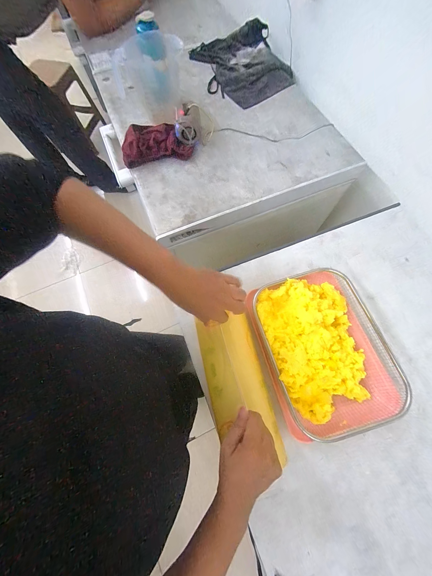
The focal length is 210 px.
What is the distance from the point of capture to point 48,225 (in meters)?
0.288

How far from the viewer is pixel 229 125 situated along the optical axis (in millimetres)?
692

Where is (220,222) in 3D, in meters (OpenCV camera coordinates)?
(0.013, -0.193, 0.623)

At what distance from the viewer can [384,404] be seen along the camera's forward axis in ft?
1.267

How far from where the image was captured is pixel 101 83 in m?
0.860

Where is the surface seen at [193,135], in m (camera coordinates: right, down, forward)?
(-0.070, -0.465, 0.651)

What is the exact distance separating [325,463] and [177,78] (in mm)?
1038

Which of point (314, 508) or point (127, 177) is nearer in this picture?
point (314, 508)

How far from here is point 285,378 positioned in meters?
0.381

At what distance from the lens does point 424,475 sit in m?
0.371

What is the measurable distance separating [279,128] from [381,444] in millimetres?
862

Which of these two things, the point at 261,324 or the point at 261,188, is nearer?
the point at 261,324

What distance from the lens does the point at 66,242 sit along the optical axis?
4.779 feet

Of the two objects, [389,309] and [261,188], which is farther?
[261,188]

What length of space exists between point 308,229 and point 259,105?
18.64 inches

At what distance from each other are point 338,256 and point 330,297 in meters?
0.136

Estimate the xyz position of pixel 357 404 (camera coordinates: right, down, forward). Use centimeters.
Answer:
(26.7, 22.0, 40.3)

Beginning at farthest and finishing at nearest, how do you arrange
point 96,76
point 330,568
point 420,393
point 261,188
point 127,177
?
point 96,76, point 127,177, point 261,188, point 420,393, point 330,568

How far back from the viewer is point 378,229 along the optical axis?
0.564 meters

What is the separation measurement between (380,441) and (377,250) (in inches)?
16.55

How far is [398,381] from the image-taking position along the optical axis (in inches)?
15.38

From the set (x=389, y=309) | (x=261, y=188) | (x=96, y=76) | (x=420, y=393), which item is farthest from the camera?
(x=96, y=76)

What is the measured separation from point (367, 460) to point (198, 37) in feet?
4.710
